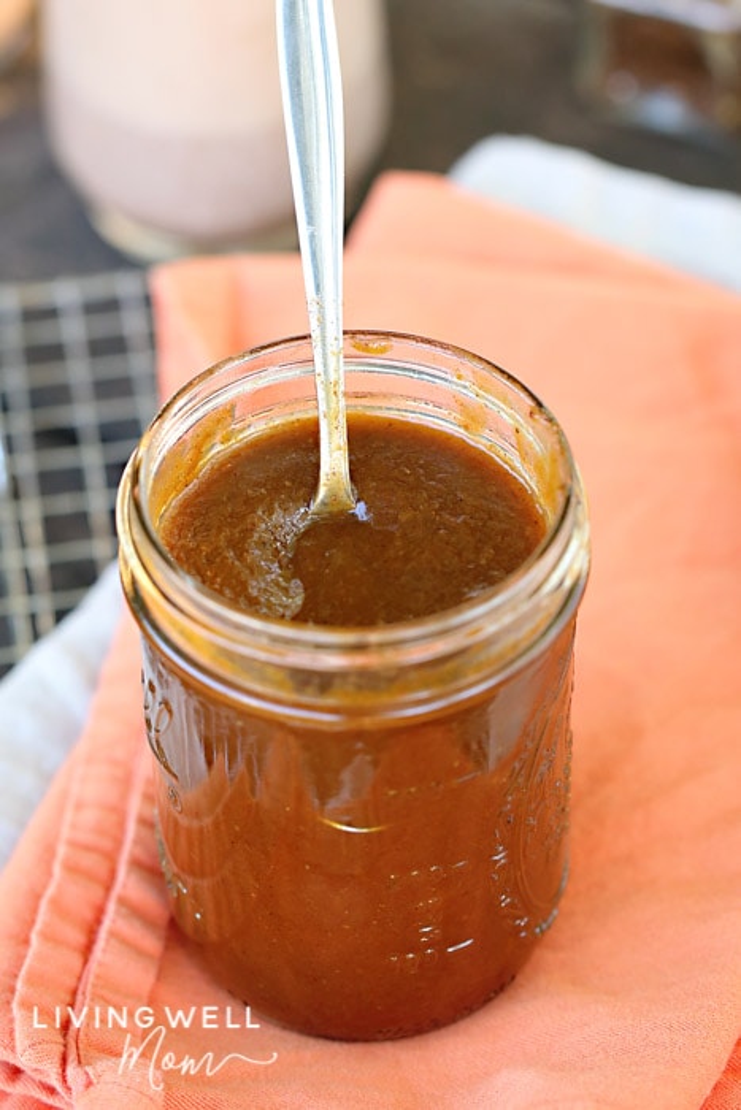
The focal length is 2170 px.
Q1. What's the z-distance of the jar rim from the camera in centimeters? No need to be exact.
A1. 38 cm

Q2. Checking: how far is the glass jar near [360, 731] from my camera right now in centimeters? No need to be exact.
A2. 40 cm

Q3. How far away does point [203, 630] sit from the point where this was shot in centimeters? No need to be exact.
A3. 39 cm

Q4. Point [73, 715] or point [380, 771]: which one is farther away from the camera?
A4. point [73, 715]

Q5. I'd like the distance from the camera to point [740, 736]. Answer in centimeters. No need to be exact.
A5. 52 cm

